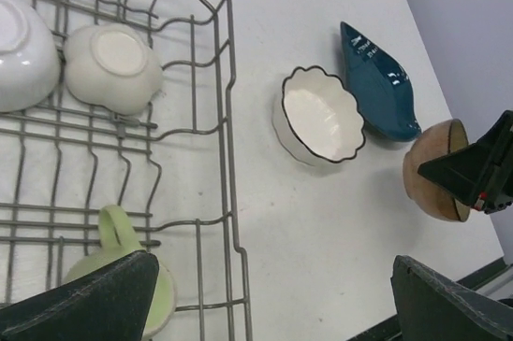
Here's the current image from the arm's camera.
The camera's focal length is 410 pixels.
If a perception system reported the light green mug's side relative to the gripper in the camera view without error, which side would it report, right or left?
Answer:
left
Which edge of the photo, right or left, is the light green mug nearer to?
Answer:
left
